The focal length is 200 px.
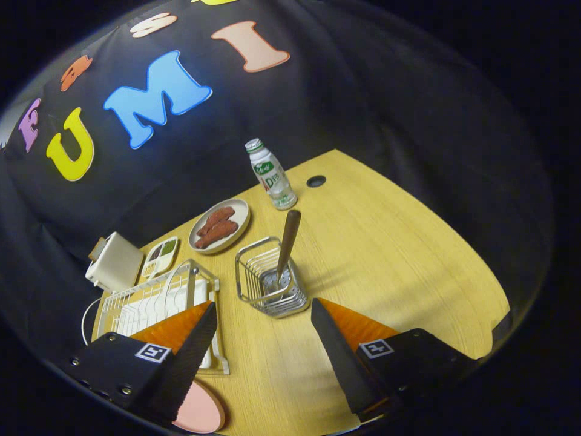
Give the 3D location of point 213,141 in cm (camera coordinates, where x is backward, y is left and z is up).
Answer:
(-55.3, 23.4, 28.3)

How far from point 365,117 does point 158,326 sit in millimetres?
814

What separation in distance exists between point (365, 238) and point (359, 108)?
57.5 cm

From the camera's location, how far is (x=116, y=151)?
0.457 m

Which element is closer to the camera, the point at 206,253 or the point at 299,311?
the point at 299,311

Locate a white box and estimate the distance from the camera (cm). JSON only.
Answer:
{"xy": [114, 262], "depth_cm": 43.1}

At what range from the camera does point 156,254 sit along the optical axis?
550mm

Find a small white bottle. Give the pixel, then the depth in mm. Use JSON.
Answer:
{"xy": [272, 175], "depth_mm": 412}

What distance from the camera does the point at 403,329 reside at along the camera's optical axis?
0.176 metres

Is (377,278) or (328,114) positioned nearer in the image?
(377,278)

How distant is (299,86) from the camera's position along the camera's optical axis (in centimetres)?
50.5

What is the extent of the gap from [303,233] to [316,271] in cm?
10.7

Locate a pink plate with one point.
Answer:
(202, 414)

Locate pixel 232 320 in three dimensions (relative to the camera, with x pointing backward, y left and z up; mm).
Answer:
(-281, 93, -196)

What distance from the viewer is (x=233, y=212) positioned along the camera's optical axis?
1.809ft

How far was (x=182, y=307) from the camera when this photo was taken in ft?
1.076

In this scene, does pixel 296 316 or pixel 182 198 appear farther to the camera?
pixel 182 198

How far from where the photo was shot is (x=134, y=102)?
381 millimetres

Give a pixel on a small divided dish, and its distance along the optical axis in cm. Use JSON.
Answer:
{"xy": [159, 256], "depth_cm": 53.1}

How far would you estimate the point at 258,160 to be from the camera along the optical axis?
0.385 metres

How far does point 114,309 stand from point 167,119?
727 mm

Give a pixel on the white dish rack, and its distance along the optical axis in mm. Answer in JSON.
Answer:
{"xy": [147, 300], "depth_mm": 384}

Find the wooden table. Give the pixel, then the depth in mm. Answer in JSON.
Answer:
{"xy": [386, 261], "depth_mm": 268}
